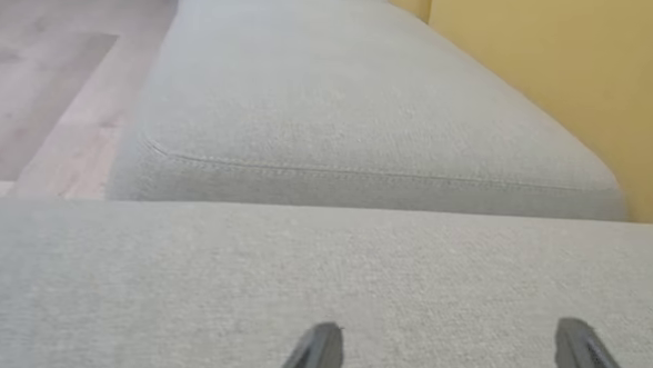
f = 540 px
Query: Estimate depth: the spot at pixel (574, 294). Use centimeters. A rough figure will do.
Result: approximately 28 centimeters
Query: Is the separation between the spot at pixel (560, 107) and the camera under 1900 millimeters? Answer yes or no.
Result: yes
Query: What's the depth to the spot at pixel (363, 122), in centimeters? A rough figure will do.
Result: approximately 59 centimeters
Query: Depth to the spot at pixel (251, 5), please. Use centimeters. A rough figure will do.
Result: approximately 105 centimeters
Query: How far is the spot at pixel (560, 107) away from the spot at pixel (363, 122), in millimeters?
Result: approximately 423 millimeters
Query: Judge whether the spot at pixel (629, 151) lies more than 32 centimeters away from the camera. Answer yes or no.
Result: yes
